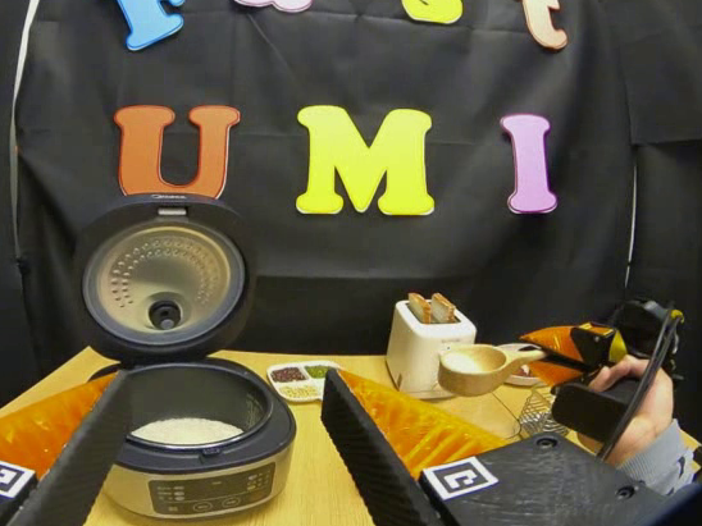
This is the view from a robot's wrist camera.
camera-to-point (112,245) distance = 37.7 centimetres
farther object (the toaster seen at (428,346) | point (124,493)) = The toaster seen at (428,346)
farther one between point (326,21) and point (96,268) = Point (326,21)
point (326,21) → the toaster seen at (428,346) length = 83.0 centimetres
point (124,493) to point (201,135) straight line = 81.4 centimetres
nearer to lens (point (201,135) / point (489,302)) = Point (201,135)
